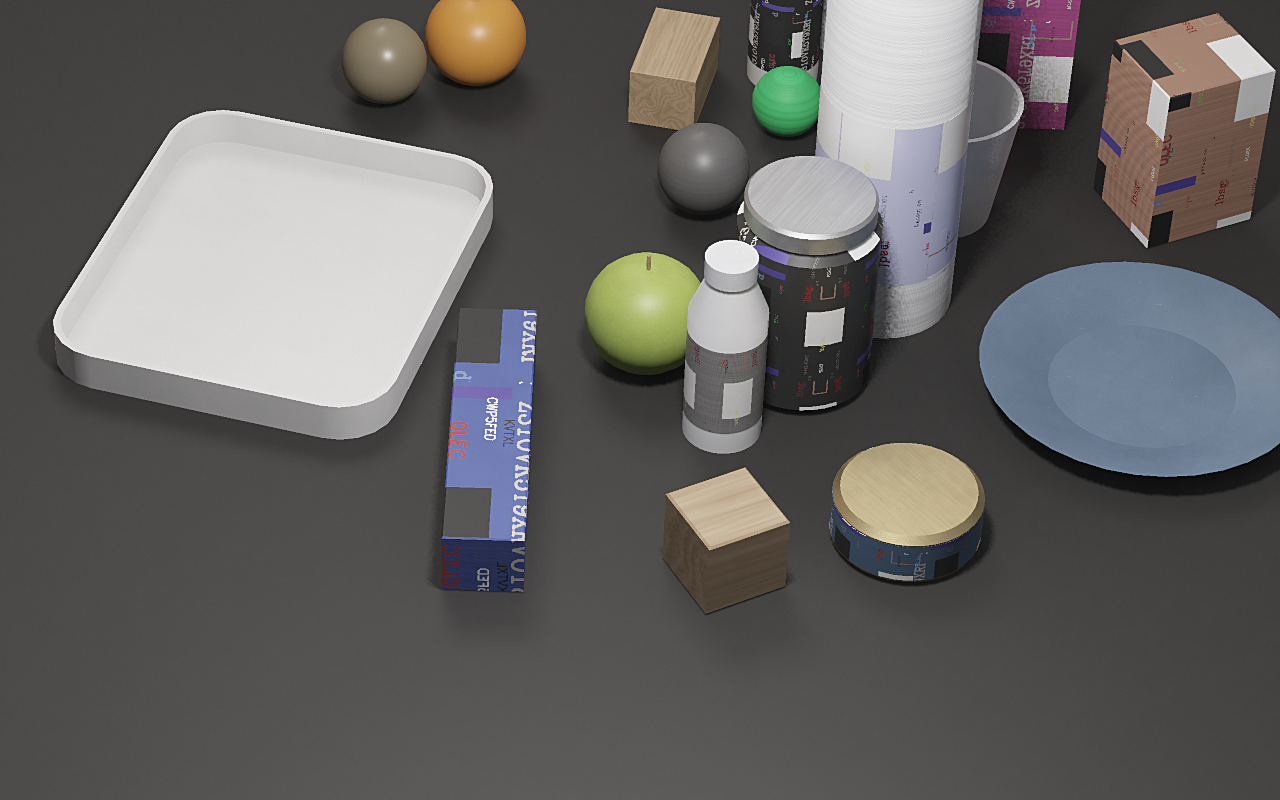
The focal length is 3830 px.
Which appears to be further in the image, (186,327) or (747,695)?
(186,327)

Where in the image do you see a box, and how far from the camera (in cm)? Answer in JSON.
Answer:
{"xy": [489, 451], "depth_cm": 213.0}

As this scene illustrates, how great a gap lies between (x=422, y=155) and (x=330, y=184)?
0.060 metres

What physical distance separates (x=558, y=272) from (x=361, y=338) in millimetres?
135

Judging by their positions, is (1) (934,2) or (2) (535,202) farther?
(2) (535,202)

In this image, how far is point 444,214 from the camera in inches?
92.48

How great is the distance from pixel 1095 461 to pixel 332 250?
1.592 feet

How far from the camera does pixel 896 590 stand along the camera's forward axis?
2113mm

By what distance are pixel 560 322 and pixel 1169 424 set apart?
364 millimetres

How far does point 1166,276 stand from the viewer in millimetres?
2303

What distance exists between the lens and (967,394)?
2.241m

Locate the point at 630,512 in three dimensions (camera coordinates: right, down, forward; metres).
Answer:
(-0.005, 0.063, 2.154)

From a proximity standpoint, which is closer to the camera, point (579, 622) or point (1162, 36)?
point (579, 622)

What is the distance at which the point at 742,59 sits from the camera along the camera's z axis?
2487 mm

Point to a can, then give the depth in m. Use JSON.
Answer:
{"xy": [906, 512], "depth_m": 2.110}

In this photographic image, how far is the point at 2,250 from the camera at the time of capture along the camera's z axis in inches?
91.08

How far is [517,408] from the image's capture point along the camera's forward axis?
2.158 m

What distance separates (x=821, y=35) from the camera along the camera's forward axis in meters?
2.493

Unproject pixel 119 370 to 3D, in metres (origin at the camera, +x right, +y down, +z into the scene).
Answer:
(-0.300, -0.017, 2.205)
